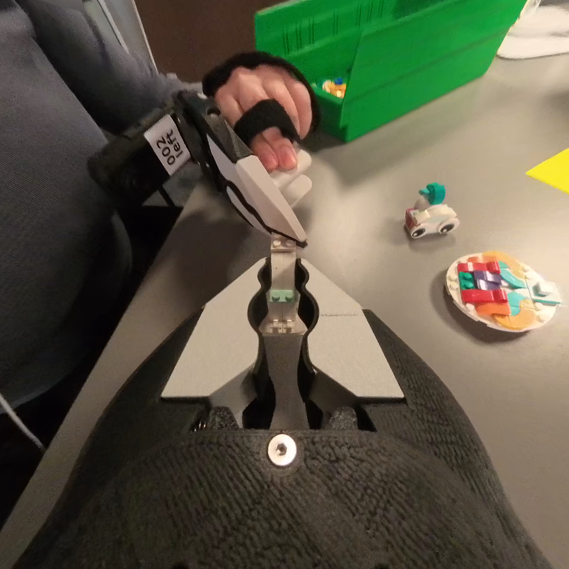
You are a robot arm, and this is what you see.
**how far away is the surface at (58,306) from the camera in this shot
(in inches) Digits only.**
8.8

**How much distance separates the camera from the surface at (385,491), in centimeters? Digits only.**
4.4

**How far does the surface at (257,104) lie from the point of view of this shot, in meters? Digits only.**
0.159

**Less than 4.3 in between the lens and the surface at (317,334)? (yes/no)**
Yes.

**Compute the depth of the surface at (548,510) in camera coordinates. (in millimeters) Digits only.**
116

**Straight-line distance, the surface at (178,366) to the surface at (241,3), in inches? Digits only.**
120.0

